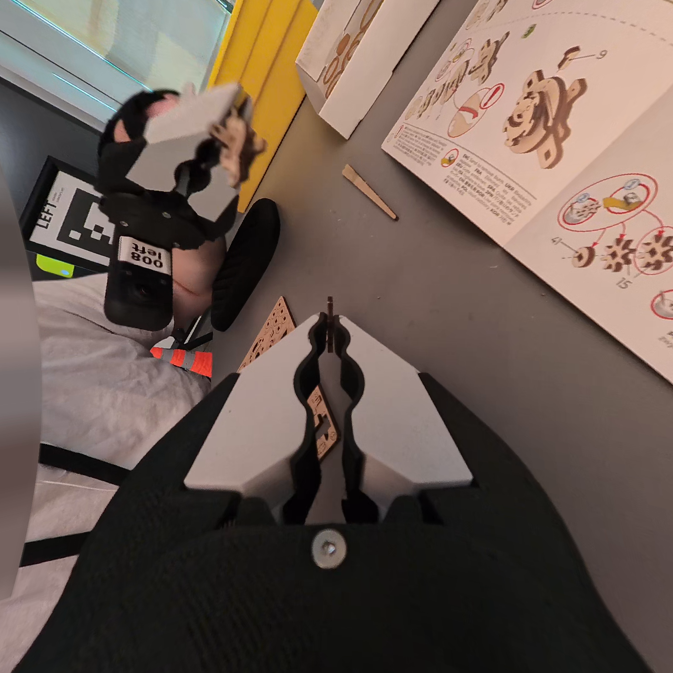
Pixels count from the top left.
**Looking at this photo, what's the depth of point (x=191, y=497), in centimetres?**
About 6 cm.

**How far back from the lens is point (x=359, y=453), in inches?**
About 3 in.

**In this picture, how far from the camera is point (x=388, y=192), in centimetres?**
About 20 cm.

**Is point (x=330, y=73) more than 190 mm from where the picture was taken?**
Yep.

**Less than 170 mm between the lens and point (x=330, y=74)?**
Nope.

